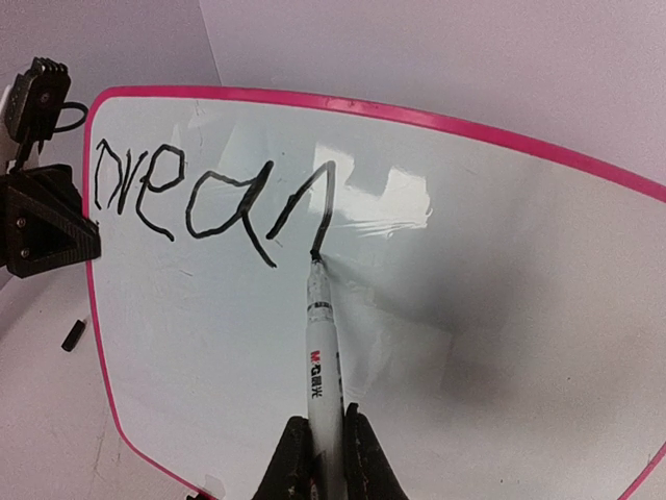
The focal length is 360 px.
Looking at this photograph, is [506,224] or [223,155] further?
[223,155]

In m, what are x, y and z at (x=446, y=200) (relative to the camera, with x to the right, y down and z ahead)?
(0.041, -0.017, 0.116)

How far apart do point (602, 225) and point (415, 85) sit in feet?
1.29

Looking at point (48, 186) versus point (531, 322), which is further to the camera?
point (48, 186)

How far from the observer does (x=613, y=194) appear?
94 mm

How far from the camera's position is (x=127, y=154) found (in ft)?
0.53

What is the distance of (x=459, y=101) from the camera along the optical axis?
406 millimetres

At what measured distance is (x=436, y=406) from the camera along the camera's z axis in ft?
0.45

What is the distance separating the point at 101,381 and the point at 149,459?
0.13 m

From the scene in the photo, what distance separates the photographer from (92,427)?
286 mm

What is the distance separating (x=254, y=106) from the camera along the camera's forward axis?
0.13m

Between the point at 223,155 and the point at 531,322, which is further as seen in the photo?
the point at 223,155

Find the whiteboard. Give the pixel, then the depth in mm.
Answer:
[489,313], 120 mm

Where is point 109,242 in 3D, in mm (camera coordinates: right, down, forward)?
(-125, -5, 182)

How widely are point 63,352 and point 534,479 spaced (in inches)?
18.55

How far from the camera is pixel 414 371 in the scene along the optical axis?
13.6 centimetres

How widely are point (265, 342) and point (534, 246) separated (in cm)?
11.8

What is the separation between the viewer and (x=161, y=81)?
571 mm

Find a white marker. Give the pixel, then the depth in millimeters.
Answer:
(323, 354), 100 millimeters
